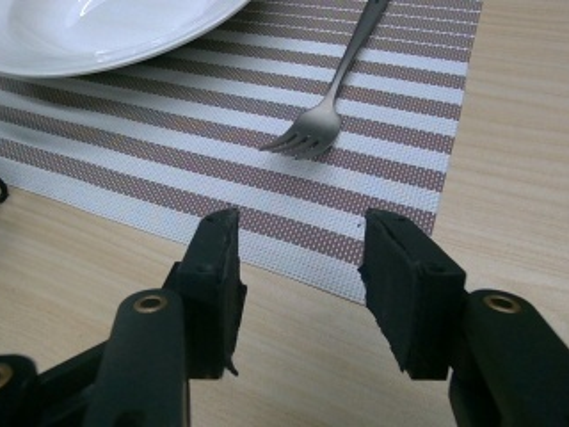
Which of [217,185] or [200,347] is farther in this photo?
[217,185]

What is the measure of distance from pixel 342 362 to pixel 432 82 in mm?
153

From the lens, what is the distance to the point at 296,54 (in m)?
0.23

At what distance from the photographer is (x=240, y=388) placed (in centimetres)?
13.6

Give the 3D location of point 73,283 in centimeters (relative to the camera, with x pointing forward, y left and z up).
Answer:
(16.3, 9.2, -3.1)

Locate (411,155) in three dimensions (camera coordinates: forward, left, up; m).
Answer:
(0.184, -0.060, 0.027)

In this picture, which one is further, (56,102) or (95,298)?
(56,102)

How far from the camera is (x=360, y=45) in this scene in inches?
8.90

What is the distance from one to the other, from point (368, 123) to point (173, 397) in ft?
0.57

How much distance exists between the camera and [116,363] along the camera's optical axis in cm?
5.4

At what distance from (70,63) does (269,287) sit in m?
0.16

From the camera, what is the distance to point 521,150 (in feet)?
0.59

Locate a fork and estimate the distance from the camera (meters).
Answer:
[328,114], 0.199 meters

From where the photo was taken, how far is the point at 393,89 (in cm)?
20.9

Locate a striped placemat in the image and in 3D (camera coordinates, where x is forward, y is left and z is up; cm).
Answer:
(159, 125), at (21.0, 6.9, 4.9)

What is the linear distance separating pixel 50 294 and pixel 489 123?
21.7 centimetres

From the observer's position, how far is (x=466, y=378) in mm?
68

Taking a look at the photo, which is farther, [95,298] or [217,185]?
[217,185]

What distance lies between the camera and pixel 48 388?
0.193 ft
